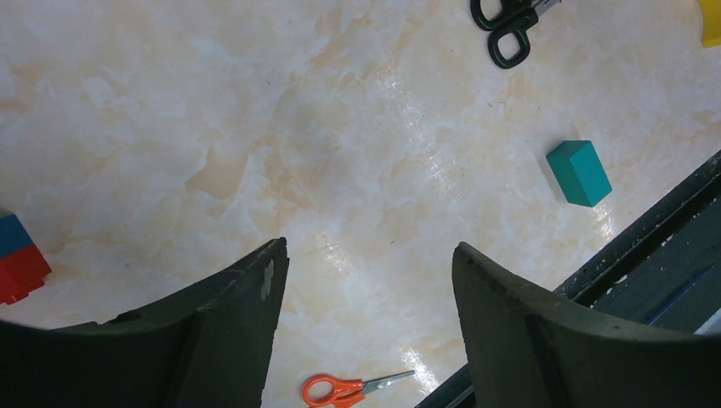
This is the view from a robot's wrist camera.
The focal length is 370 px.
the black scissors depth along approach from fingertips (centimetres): 19.9
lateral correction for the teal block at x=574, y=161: right
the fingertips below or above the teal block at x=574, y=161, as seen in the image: below
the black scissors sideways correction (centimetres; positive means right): 10.7
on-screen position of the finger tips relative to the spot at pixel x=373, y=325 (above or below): above
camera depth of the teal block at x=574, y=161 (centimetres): 28.5
